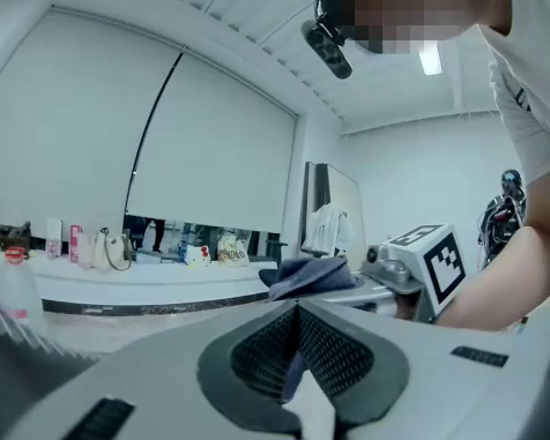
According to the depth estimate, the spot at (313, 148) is two hundred forty-five centimetres from the camera.
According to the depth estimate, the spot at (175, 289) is one hundred thirty-nine centimetres from the camera.
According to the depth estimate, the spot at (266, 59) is one hundred seventy centimetres from the camera.
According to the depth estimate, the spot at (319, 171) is two hundred twenty-eight centimetres from the camera.
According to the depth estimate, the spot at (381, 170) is two hundred forty-five centimetres from the camera.
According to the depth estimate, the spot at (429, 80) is one hundred thirty-four centimetres from the camera.
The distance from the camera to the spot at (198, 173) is one hundred sixty-eight centimetres.
